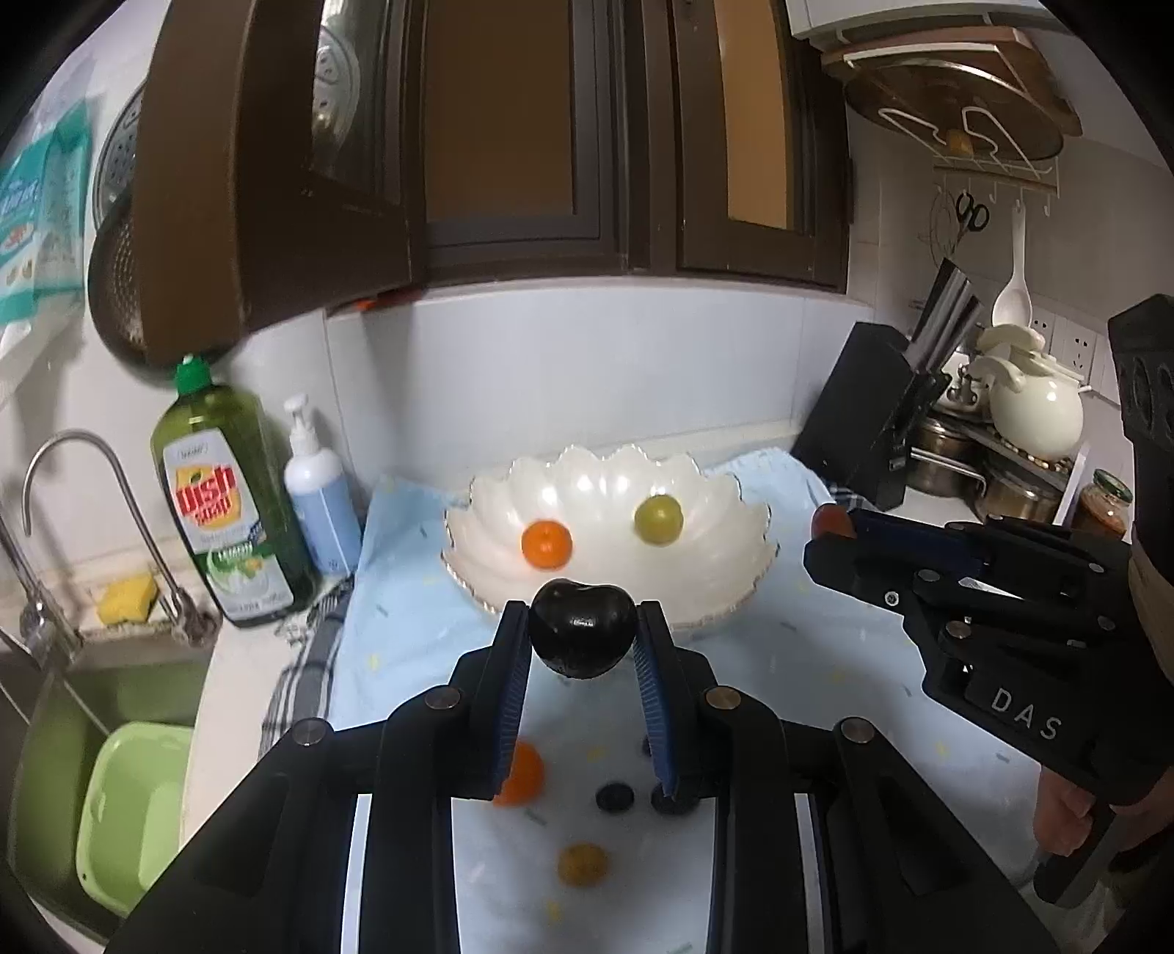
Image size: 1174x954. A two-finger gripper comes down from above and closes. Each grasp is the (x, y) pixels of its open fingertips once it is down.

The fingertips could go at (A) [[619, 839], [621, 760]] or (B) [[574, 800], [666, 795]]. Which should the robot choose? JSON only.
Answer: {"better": "A", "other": "blocked"}

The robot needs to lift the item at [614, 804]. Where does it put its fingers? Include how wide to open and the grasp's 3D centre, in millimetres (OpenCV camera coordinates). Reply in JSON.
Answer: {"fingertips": [[613, 772], [614, 826]], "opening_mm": 38, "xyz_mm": [19, 179, 227]}

